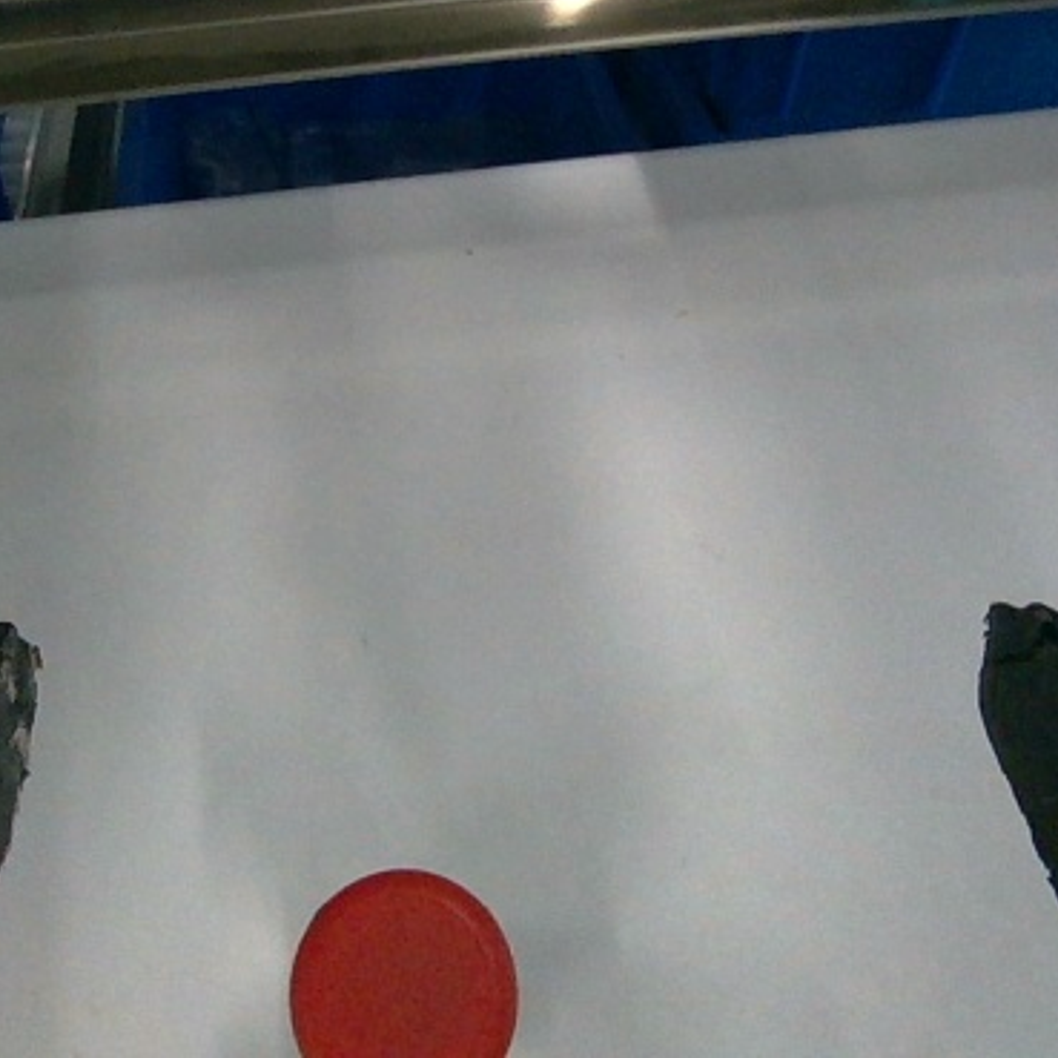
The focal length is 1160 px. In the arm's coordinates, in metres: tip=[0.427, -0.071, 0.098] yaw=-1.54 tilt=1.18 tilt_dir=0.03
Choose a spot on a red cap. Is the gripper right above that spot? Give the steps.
Red cap: at (405, 976)
Going straight down, the gripper lands at: (488, 942)
Offset right in the picture ≈ -0.013 m
Offset up in the picture ≈ -0.005 m
Picture right, in the arm's axes = (cos(yaw), sin(yaw)) = (cos(-1.54), sin(-1.54)) = (0.031, -1.000)
Picture up, in the arm's axes = (-sin(yaw), cos(yaw)) = (1.000, 0.031)
Move = offset right × picture right + offset up × picture up = -0.013 × (0.031, -1.000) + (-0.005) × (1.000, 0.031) = (-0.005, 0.013) m
New position = tip + move = (0.427, -0.071) + (-0.005, 0.013) = (0.422, -0.058) m
Distance to move = √((-0.005)² + 0.013²) = 0.014 m
Lined up (within 0.02 m)? 0.014 < 0.02, so yes
